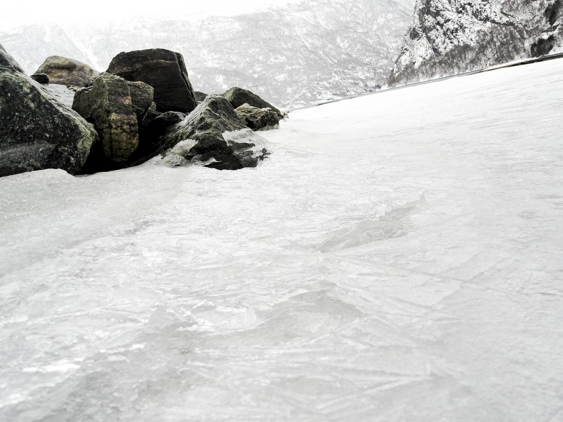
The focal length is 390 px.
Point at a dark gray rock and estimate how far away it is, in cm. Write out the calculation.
Pixel: (213, 139)
Edges: (164, 135), (264, 142)
Span in pixels = sqrt((264 - 164)^2 + (142 - 135)^2) = 100 px
Real span: about 90.0 cm
Depth = focal length * real span / span in pixels = 390 * 90.0 / 100 = 351.0 cm
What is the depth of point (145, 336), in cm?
129.2
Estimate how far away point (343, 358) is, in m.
1.211
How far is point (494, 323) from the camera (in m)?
1.253
